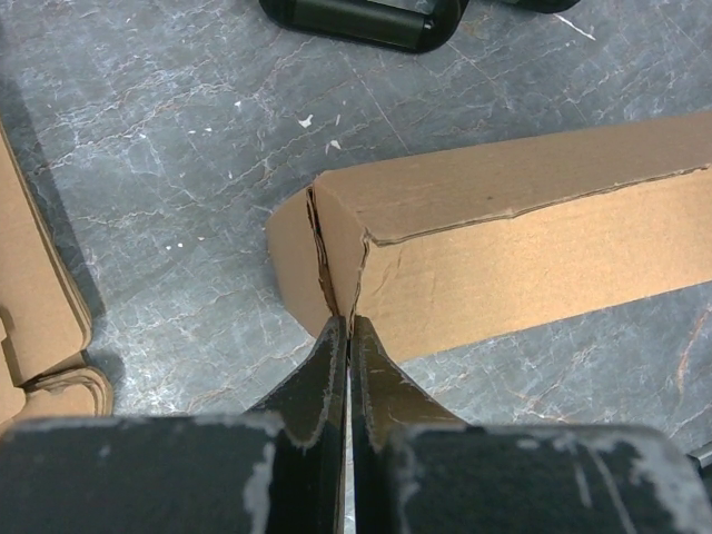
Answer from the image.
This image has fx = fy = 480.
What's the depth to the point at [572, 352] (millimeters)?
388mm.
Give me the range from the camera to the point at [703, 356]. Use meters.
0.426m.
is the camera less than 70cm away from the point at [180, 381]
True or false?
True.
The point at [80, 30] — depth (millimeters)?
292mm.
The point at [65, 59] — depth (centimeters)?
29.0cm.
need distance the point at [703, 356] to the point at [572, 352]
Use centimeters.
14.1cm.
